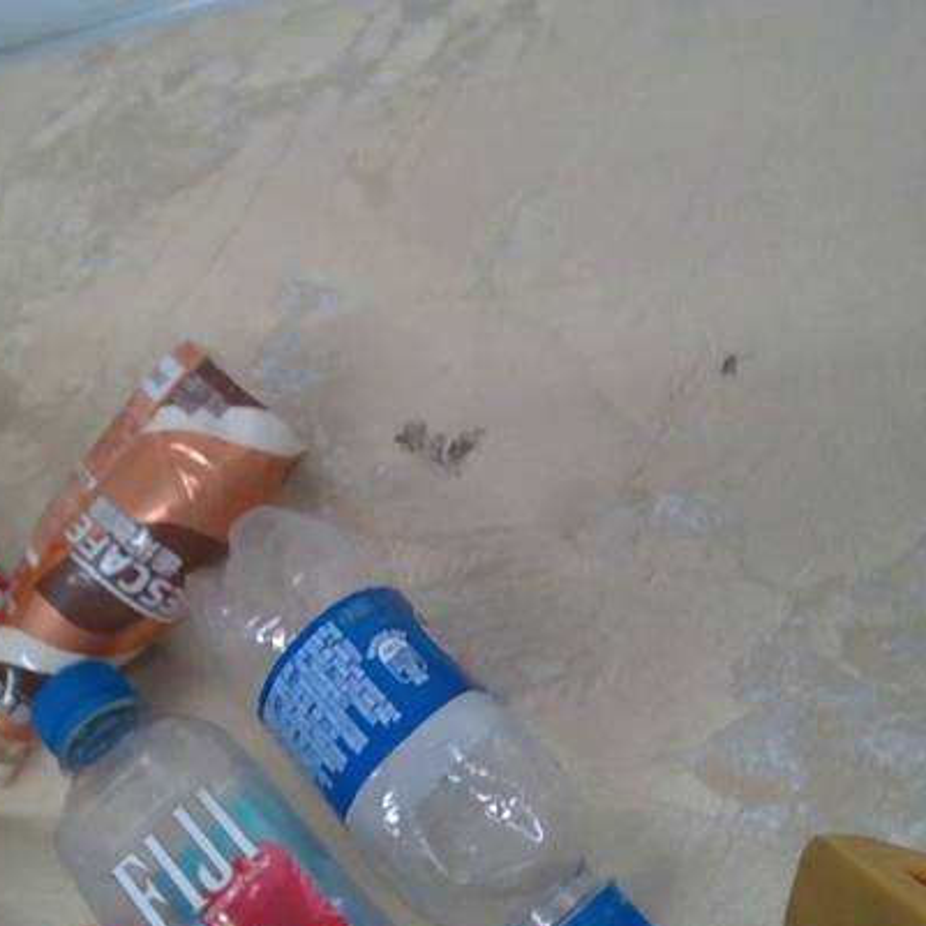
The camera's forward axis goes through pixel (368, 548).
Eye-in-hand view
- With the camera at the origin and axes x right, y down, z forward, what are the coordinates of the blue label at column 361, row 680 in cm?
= (-0.2, 3.4, 23.3)
